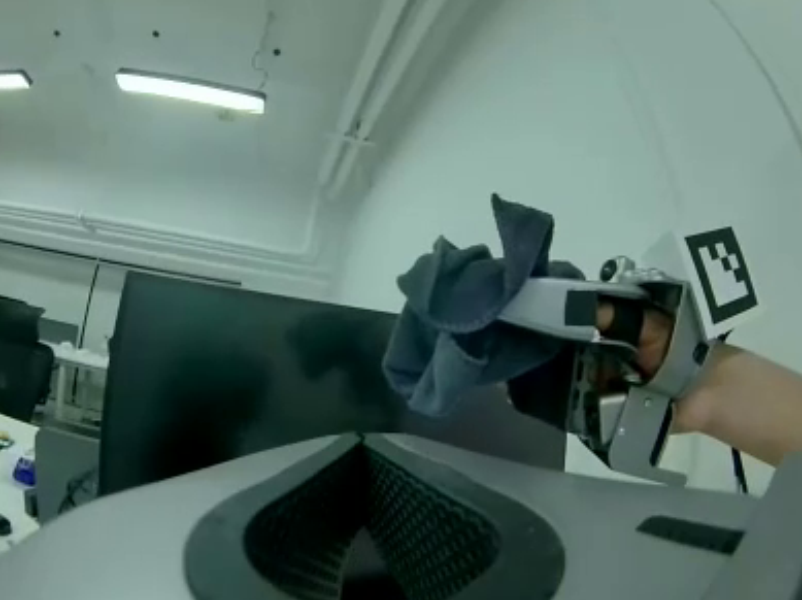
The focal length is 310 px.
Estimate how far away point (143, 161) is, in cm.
307.2
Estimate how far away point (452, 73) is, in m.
1.67
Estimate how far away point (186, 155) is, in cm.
321.6
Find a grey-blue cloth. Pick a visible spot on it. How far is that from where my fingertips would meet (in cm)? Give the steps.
Where the fingertips would meet: pixel (378, 428), depth ≈ 11.0 cm
Grey-blue cloth: pixel (448, 347), depth ≈ 15.7 cm
Forward = object depth - fingertip depth = 15.7 - 11.0 = 4.7 cm
Right of the fingertips ≈ 4.0 cm
Down from the fingertips ≈ -2.1 cm
Distance = sqrt(forward^2 + right^2 + down^2) = sqrt(4.7^2 + 4.0^2 + (-2.1)^2) = 6.5 cm
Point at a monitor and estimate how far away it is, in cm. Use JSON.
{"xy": [219, 372], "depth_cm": 26.6}
